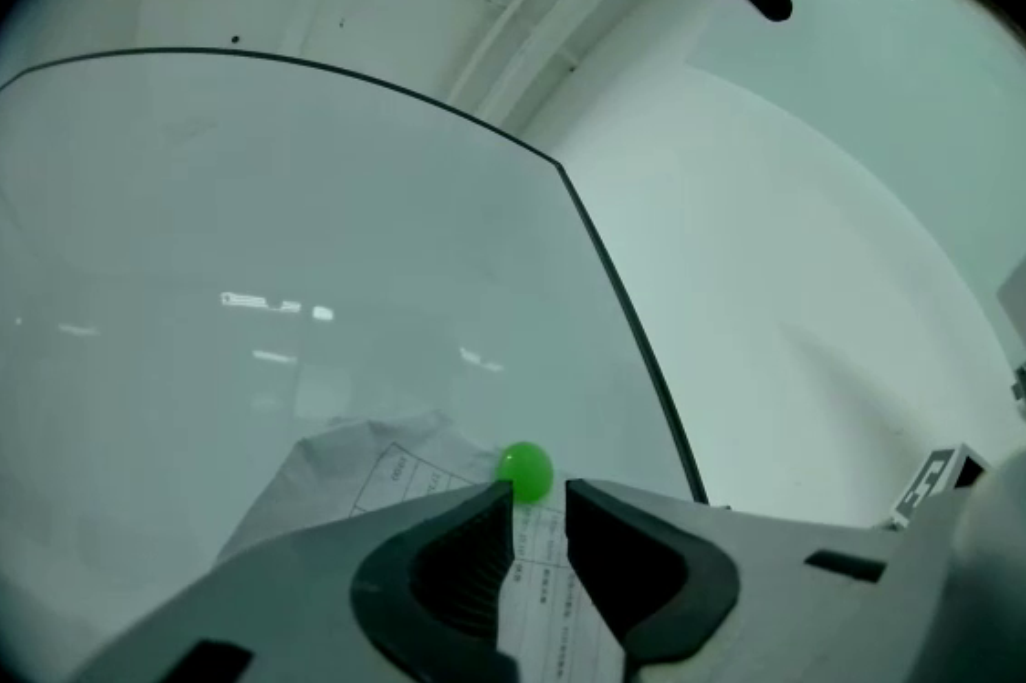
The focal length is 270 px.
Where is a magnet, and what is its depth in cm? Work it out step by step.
Position in the image: (528, 468)
Opposite edges: (523, 442), (523, 504)
Size in the image = 504 - 442 = 62 px
Actual size ≈ 3.0 cm
Distance = focal length * actual size / size in the image = 270 * 3.0 / 62 = 13.1 cm
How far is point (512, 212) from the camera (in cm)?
26.7
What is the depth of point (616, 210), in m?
0.986
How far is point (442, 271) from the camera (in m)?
0.174
